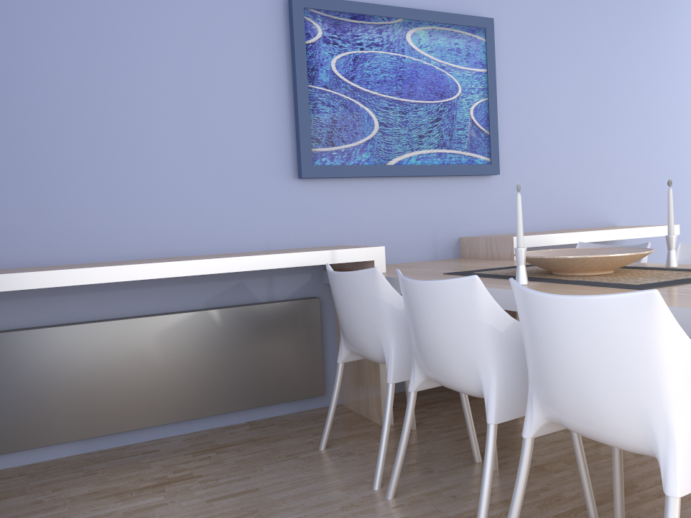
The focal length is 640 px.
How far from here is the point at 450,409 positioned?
3179 mm

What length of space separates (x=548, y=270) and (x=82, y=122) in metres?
2.06

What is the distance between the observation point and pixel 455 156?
11.8 feet

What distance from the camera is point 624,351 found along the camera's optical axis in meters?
1.32

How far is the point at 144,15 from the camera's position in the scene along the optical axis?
289 centimetres

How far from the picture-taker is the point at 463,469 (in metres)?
2.41

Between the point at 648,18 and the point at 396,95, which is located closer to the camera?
the point at 396,95

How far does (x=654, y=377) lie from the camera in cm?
130

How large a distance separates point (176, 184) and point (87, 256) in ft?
1.67

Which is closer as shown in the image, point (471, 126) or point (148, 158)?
point (148, 158)

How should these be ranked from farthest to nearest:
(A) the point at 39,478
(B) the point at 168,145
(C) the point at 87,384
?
(B) the point at 168,145
(C) the point at 87,384
(A) the point at 39,478

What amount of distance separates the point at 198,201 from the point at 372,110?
103 centimetres

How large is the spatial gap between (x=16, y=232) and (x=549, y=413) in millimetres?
2243

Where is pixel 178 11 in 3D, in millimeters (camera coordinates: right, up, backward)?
(-775, 1148, -2962)

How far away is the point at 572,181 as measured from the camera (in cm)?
408

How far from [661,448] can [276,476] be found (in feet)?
5.01

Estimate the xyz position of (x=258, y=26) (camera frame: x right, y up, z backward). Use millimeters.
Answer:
(-425, 1142, -3132)

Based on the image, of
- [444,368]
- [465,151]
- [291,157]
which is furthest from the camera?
[465,151]

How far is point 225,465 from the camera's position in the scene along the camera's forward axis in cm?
259

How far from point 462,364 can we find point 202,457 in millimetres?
1362

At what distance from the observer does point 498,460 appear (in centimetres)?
248

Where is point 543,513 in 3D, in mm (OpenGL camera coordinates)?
(631, -811, -2024)

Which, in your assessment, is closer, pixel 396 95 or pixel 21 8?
pixel 21 8
